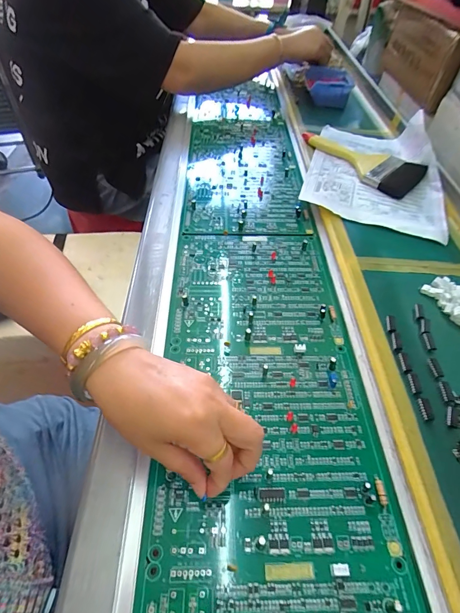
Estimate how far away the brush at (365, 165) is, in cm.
57.9
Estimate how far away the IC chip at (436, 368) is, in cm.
32.7
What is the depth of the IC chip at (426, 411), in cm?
29.9
